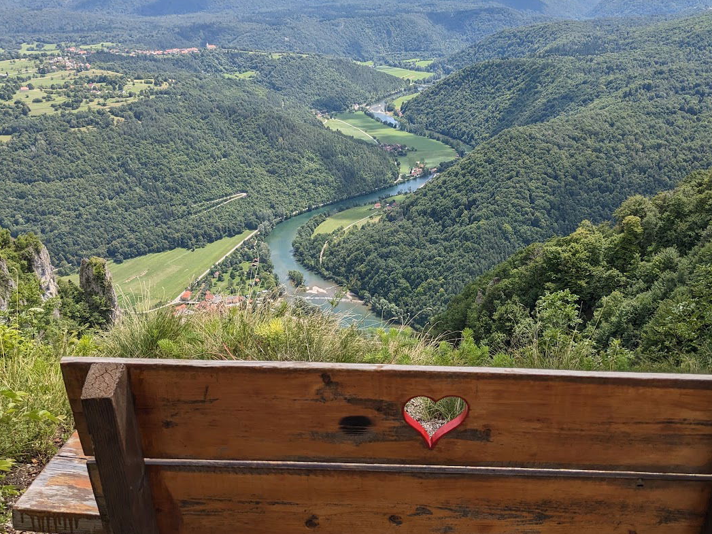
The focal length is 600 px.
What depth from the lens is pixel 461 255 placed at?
49.8 m

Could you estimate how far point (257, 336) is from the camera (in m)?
3.05

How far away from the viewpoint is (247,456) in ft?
3.80

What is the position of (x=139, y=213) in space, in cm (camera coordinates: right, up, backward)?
(-2677, 662, -7726)

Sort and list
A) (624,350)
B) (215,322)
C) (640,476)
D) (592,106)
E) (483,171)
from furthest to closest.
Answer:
(592,106), (483,171), (624,350), (215,322), (640,476)

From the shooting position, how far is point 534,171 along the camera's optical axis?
53790 millimetres

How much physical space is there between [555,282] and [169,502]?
1748 cm

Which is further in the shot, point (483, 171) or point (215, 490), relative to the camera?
point (483, 171)

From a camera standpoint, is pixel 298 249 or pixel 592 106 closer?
pixel 298 249

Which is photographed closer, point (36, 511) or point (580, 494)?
point (580, 494)

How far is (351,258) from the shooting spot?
5601 cm

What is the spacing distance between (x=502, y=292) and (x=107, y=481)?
1815 centimetres

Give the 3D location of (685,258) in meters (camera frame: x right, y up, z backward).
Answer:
(7.93, 0.20, -13.85)

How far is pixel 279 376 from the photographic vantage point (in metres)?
1.08

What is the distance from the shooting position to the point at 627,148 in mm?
56355

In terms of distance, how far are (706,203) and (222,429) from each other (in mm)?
19694

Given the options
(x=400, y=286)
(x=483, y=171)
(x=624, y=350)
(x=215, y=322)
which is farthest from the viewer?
(x=483, y=171)

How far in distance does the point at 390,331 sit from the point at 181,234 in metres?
71.4

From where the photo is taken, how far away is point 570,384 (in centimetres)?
101

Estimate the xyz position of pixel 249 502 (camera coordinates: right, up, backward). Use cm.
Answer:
(-20, -46, -120)

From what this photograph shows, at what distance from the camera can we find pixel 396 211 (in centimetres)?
6406

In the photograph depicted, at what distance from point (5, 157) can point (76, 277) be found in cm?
3673

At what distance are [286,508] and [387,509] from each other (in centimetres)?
20
